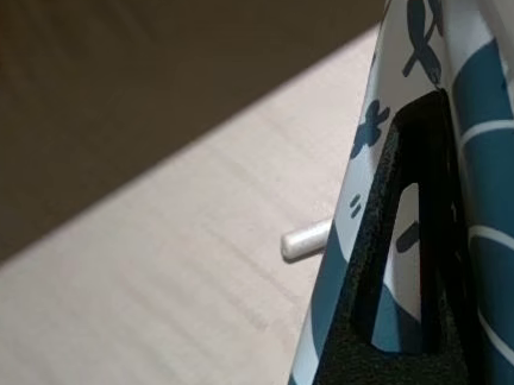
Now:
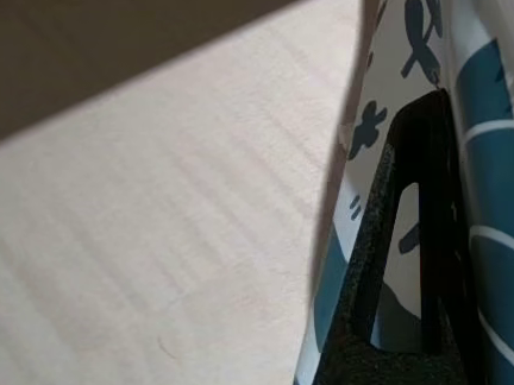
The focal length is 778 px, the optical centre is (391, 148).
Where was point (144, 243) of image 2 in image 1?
[105, 373]
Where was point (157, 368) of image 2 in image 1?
out of view
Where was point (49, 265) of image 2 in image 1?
out of view
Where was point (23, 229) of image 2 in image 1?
out of view
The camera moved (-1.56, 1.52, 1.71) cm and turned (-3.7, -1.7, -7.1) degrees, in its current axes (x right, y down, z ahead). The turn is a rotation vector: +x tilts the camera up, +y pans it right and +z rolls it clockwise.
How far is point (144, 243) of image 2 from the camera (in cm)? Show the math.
Match in image 1: (105, 373)
Lens distortion: small
With the camera's turn undone = (105, 373) rotated by (3.7, 1.7, 7.1) degrees = (113, 283)
Disparity in y = 283 - 243 = 40 px
Pixels from centre = 283 - 148 = 135 px
Depth = (focal length * move down - pixels from centre * move ahead) / disparity = (778 * 1.52 - 135 * 1.71) / 40 = (1182.56 - 230.85) / 40 = 951.71 / 40 = 23.8 cm
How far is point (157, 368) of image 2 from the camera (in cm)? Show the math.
Match in image 1: out of view, so can't triangulate
Depth by eye: about 21.1 cm
